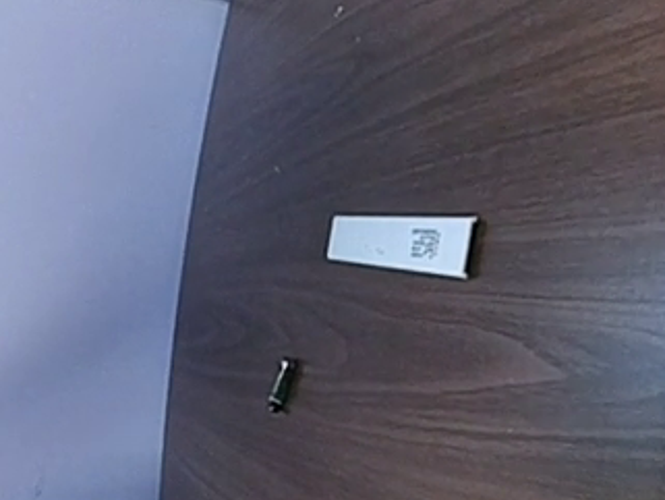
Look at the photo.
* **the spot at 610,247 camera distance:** 25.0 centimetres
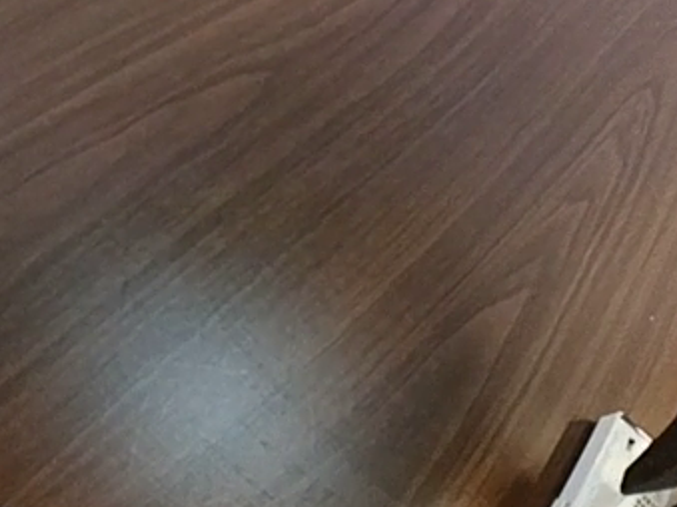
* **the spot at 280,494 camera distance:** 27.9 centimetres
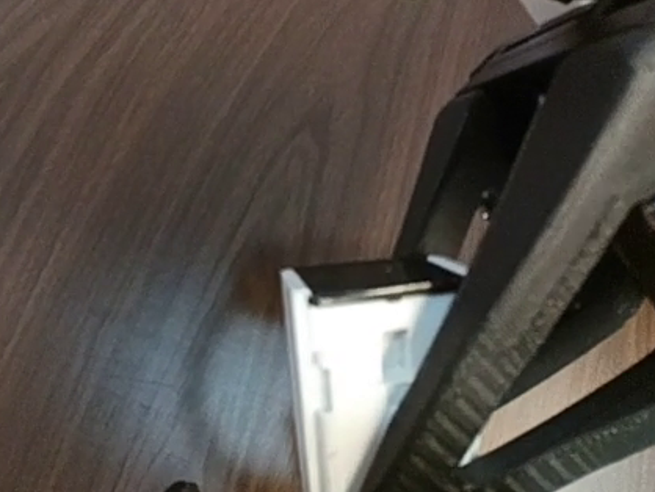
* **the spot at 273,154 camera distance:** 26.5 centimetres
